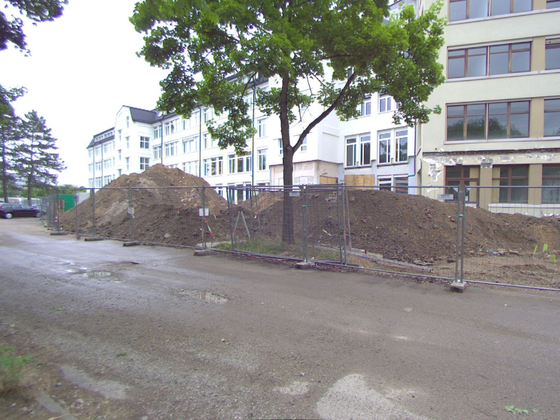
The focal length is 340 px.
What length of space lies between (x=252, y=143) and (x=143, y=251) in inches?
1457

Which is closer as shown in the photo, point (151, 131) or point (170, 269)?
point (170, 269)

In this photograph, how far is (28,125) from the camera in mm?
55475

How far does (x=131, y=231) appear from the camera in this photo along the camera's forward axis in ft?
47.8

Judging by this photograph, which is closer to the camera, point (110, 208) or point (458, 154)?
point (110, 208)

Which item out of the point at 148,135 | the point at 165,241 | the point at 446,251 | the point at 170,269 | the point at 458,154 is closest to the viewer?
the point at 170,269

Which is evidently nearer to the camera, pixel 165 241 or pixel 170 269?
pixel 170 269

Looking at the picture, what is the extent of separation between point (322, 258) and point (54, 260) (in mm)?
6617

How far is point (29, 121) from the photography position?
185 ft

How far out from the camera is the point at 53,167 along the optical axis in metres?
58.8

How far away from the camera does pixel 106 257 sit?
904cm

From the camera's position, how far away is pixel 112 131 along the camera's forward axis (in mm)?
71653

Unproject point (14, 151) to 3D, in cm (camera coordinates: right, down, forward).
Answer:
(-4019, -853, 5322)

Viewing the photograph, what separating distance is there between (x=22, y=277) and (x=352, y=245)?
7809mm

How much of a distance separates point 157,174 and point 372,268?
18.4 metres

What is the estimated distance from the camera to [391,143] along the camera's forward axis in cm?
3202

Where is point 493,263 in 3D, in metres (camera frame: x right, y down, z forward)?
(5.91, 1.43, 9.39)

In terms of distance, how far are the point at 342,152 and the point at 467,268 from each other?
28409 mm

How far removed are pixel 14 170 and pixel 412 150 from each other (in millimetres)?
56098

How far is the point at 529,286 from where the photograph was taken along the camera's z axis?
6.79m

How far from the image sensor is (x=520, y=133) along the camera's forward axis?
22.9 meters

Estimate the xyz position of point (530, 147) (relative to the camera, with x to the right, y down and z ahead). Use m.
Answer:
(16.69, -4.01, 22.64)

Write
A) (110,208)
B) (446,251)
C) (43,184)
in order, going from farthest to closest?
(43,184), (110,208), (446,251)
